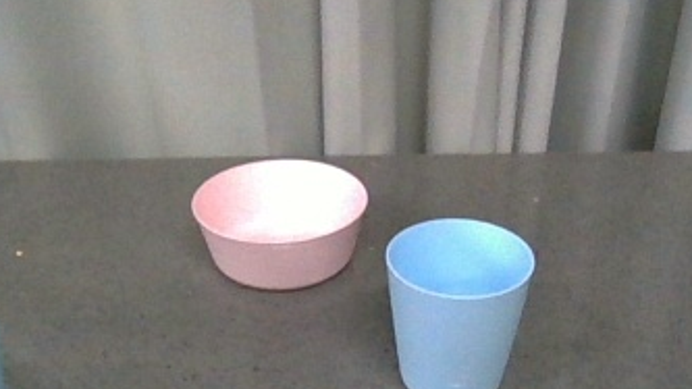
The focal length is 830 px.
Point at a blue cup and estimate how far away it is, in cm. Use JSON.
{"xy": [458, 273], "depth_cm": 47.2}
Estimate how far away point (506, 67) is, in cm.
68.9
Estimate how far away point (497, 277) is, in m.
0.458
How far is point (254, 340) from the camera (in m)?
0.512
